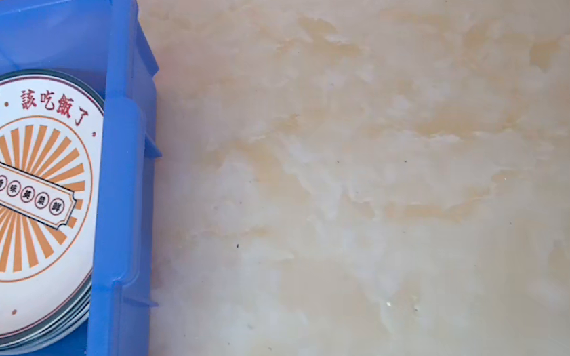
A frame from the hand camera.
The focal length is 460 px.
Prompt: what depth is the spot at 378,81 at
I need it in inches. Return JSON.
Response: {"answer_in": 13.0}

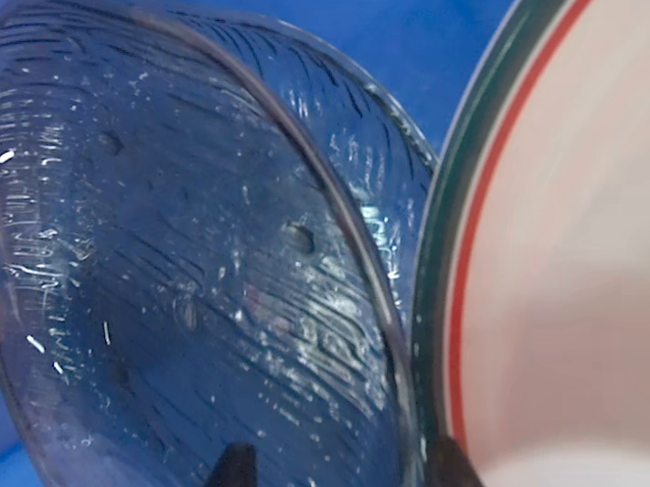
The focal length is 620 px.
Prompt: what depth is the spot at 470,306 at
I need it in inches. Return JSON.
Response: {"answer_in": 4.0}

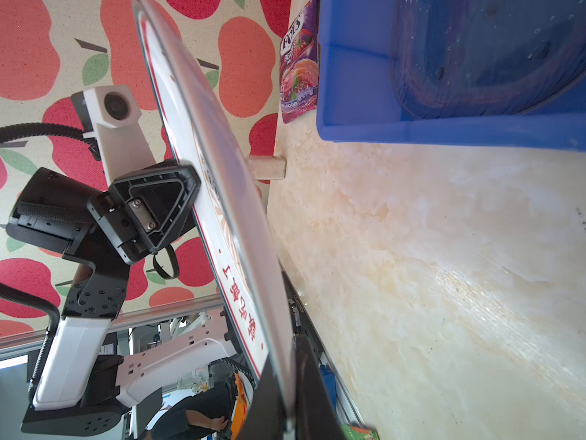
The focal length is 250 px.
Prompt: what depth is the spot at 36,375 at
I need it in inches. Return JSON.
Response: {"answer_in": 12.4}

